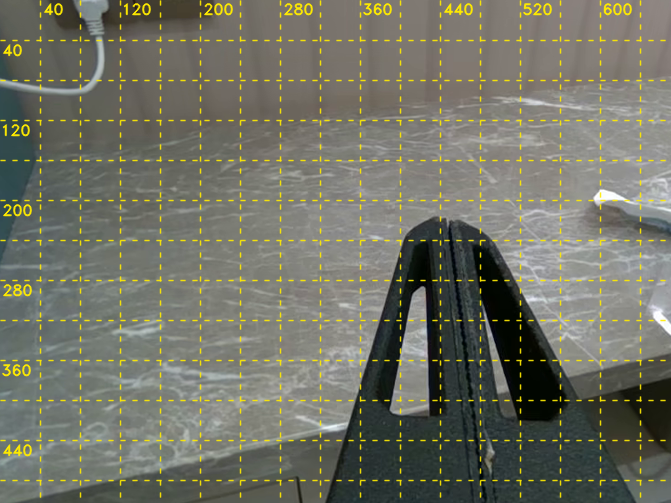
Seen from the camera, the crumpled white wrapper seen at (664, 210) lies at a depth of 57.2 centimetres.
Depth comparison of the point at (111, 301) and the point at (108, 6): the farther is the point at (108, 6).
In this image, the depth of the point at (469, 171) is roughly 69.0 centimetres.
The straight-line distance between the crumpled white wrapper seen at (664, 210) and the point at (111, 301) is 54.1 centimetres.
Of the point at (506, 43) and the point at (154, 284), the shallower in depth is the point at (154, 284).
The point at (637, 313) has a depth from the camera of 48.9 centimetres.
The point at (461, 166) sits 70.2 centimetres from the camera.
